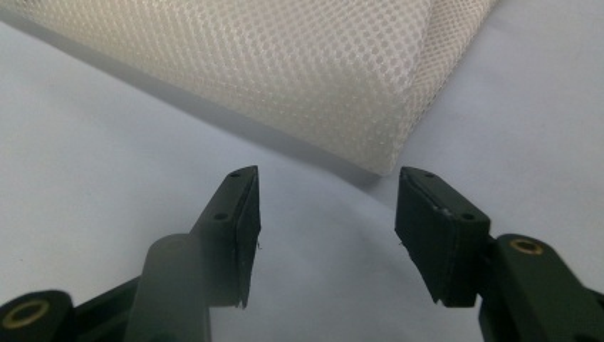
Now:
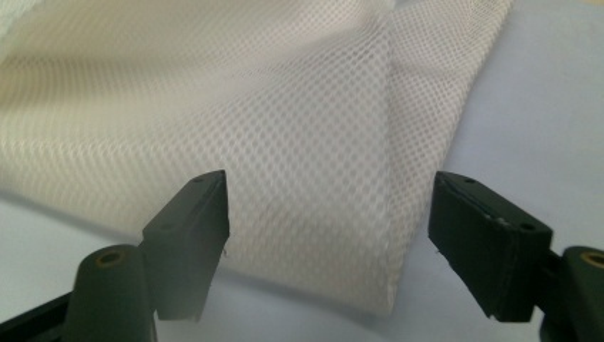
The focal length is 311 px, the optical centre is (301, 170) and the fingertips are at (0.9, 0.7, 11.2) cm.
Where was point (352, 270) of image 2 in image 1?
[363, 136]
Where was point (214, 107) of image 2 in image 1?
out of view
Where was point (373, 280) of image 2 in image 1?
[381, 147]
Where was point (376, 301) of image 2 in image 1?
[380, 162]
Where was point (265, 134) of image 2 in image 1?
out of view
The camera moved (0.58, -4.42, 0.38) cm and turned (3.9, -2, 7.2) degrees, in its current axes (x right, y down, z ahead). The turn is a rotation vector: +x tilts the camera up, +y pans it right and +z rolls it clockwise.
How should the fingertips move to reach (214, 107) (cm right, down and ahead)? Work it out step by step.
In image 1: out of view, so can't triangulate
Depth by eye ≈ 14.1 cm
Right of the camera = (x − centre x) × depth / focal length = (214 − 301) × 14.1 / 311 = -3.9 cm
Down from the camera = (y − centre y) × depth / focal length = (107 − 170) × 14.1 / 311 = -2.9 cm
Offset = (right, down, depth) − fingertips = (-3.9, -2.9, 14.1) − (0.9, 0.7, 11.2) = (-4.8, -3.6, 2.9) cm
Would closing now pinch that exact spot? no
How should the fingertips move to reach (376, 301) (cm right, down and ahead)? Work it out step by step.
In image 1: (380, 162)
Lens distortion: small
Without the rotation = (380, 162) rotated by (-3.9, 2, -7.2) degrees = (391, 173)
Disparity in y = 173 − 301 = -128 px
Pixels from centre = 173 − 170 = 3 px
Depth = (focal length × move down − pixels from centre × move ahead) / disparity = (311 × (-4.42) − 3 × 0.38) / (-128) = (-1374.62 − 1.14) / (-128) = -1375.76 / (-128) = 10.7 cm
Right of the camera = (x − centre x) × depth / focal length = (376 − 301) × 10.7 / 311 = 2.6 cm
Down from the camera = (y − centre y) × depth / focal length = (301 − 170) × 10.7 / 311 = 4.5 cm
Offset = (right, down, depth) − fingertips = (2.6, 4.5, 10.7) − (0.9, 0.7, 11.2) = (1.7, 3.8, -0.5) cm
Would closing now pinch that exact spot? no
